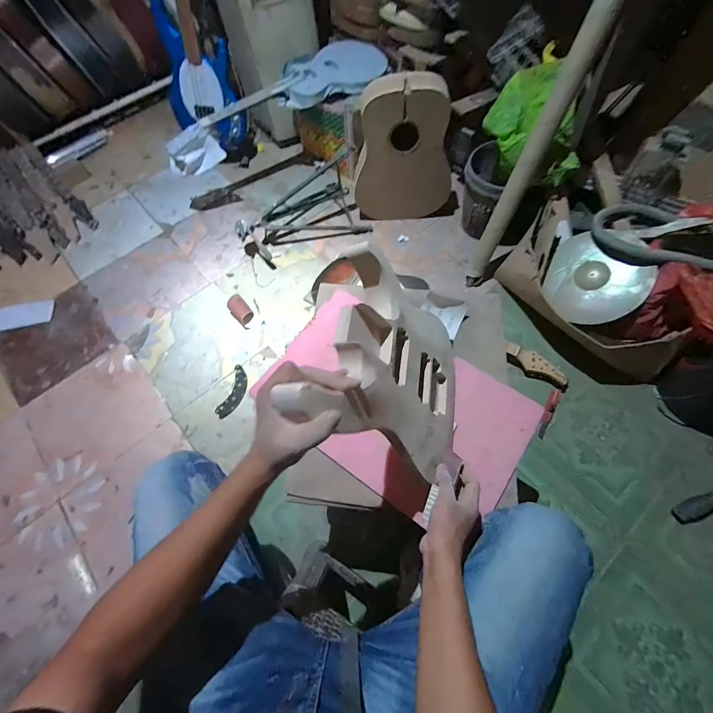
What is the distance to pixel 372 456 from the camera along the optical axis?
0.668 meters

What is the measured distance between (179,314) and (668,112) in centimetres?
179.7

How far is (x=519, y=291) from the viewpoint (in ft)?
3.632

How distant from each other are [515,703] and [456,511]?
0.652 ft

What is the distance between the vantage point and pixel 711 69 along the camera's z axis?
96.4 cm

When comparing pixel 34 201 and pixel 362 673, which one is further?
pixel 34 201

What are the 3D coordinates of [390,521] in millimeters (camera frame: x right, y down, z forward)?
(97, 471, 954)

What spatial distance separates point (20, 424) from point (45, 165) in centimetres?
127.9

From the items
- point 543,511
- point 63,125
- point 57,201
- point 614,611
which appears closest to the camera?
point 543,511

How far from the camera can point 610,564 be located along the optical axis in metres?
0.920

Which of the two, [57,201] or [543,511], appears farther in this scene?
[57,201]

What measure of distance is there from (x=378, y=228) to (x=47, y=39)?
1704mm

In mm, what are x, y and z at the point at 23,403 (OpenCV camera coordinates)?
(-1181, 167, 1188)

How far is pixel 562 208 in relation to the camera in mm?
1048

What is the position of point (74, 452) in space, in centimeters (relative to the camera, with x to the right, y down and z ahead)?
(-93.5, 31.8, 111.1)

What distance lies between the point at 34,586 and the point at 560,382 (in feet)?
5.479

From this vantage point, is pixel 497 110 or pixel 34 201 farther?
pixel 34 201

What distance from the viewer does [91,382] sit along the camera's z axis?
47.53 inches

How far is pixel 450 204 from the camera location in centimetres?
139.8

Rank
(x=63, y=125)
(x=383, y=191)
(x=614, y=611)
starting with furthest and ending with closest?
(x=63, y=125), (x=383, y=191), (x=614, y=611)

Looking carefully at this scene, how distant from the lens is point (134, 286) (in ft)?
4.453

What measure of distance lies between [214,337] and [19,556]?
84.2 cm

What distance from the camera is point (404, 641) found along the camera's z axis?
44.9 centimetres
